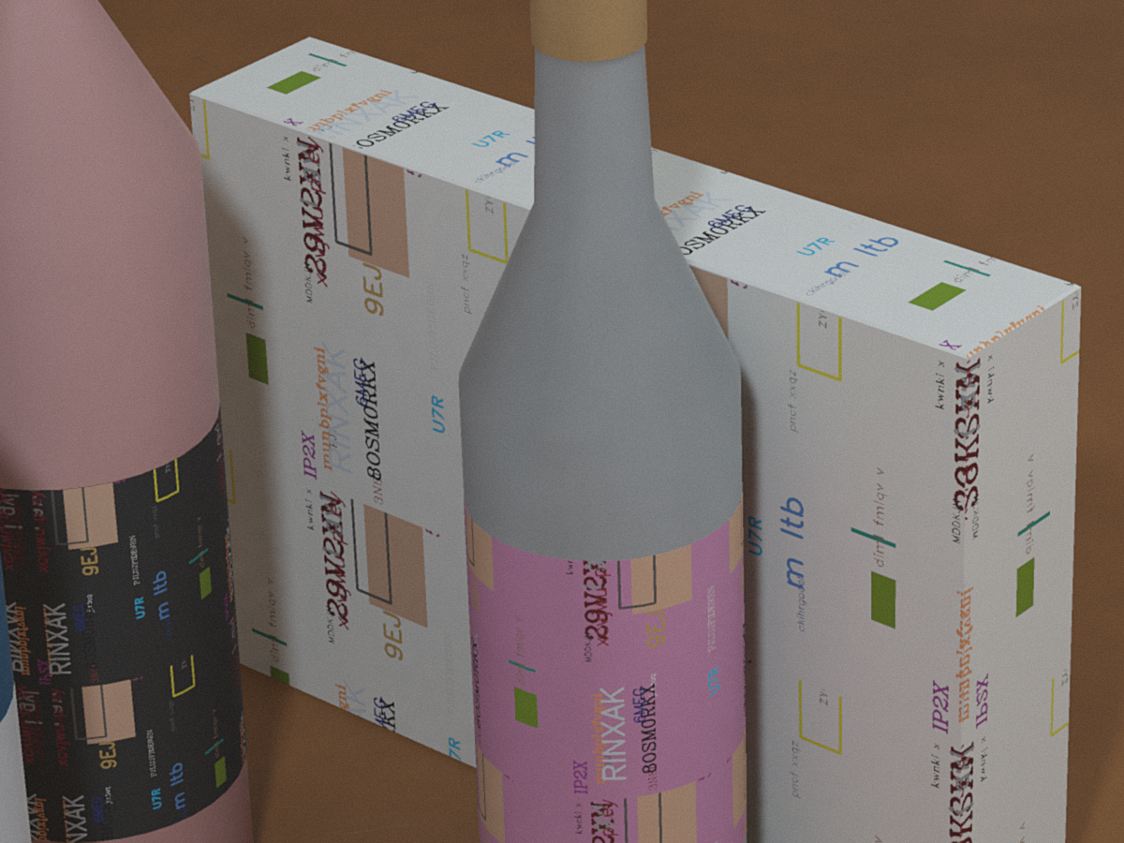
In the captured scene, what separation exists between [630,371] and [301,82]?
219 mm

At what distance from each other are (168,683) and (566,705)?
12.3 cm

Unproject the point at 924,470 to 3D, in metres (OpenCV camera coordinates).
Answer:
(0.097, 0.013, 1.175)

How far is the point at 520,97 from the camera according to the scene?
179.6 cm

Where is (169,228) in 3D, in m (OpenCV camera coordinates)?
(-0.106, -0.052, 1.179)

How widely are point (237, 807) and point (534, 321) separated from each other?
0.692ft

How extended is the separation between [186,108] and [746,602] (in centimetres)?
62.0

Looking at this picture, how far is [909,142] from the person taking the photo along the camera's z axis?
1746 mm

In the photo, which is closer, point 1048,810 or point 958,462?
point 958,462

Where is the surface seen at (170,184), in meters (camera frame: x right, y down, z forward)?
(-0.105, -0.064, 1.177)

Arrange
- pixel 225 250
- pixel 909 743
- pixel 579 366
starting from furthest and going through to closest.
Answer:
pixel 225 250
pixel 909 743
pixel 579 366

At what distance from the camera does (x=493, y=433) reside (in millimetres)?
1157

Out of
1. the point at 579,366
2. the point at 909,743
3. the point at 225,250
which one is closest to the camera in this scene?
the point at 579,366

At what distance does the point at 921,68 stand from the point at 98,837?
0.681 metres

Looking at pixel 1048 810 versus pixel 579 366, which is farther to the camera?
pixel 1048 810

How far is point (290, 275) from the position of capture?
51.86 inches

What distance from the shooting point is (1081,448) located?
1519 millimetres

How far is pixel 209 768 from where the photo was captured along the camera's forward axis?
1.258 metres

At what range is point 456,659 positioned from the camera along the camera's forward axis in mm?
1335

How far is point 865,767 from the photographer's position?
4.049ft

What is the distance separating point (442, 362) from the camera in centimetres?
128.7

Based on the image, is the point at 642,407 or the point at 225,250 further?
the point at 225,250

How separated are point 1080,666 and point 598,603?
0.275 metres
